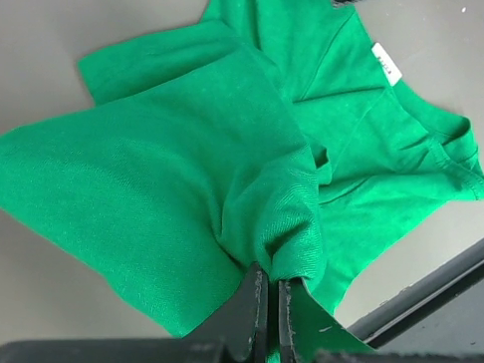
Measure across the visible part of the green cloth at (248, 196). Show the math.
Actual span ~ 24.4 cm
Opposite edges: (130, 40), (334, 309)
Apparent span = sqrt((334 - 130)**2 + (309 - 40)**2) = 338 px
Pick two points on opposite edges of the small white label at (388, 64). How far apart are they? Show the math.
Actual span ~ 3.2 cm
Opposite edges: (376, 43), (397, 81)
Apparent span = sqrt((397 - 376)**2 + (81 - 43)**2) = 43 px
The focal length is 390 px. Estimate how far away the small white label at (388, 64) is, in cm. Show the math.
Distance = focal length * actual span / apparent span = 390 * 3.2 / 43 = 29.0 cm
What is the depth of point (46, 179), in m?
0.18
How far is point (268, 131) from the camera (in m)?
0.22
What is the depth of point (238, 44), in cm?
24.5
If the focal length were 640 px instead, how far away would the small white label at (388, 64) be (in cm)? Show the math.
Distance = focal length * actual span / apparent span = 640 * 3.2 / 43 = 47.6 cm
